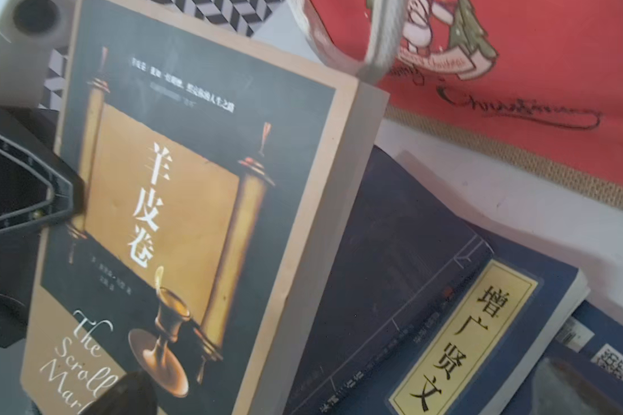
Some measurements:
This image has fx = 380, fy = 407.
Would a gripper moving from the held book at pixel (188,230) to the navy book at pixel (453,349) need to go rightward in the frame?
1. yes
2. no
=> 1
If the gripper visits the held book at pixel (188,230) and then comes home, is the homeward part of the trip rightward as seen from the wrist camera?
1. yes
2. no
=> 1
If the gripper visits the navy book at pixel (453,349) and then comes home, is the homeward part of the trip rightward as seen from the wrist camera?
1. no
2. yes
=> 1
